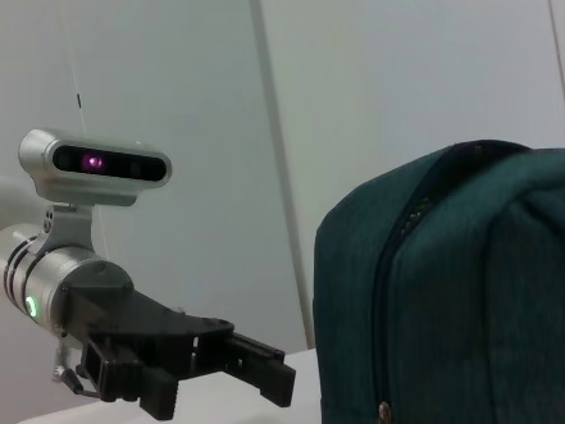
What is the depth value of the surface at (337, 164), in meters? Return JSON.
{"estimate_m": 1.225}
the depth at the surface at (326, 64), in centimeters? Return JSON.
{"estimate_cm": 119.2}
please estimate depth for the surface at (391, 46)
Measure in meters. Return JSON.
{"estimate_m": 0.988}
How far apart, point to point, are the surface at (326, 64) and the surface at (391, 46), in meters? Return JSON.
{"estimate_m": 0.217}
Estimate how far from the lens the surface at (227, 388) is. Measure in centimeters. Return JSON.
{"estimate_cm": 76.0}
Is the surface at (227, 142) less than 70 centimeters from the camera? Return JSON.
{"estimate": false}
